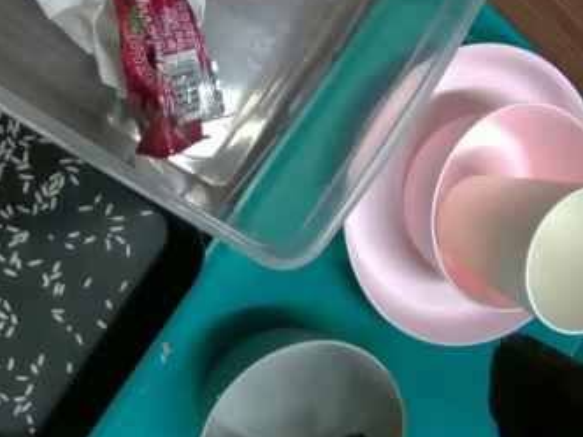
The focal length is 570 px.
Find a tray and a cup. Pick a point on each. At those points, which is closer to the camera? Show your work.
Tray: pixel (248, 299), depth ≈ 33.4 cm
Cup: pixel (548, 237), depth ≈ 27.3 cm
Comparison: 27.3 < 33.4
Answer: cup
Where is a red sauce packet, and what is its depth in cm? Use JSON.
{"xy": [171, 85], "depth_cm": 26.9}
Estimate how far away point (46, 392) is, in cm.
30.9
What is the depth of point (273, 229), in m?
0.27
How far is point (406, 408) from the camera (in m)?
0.38
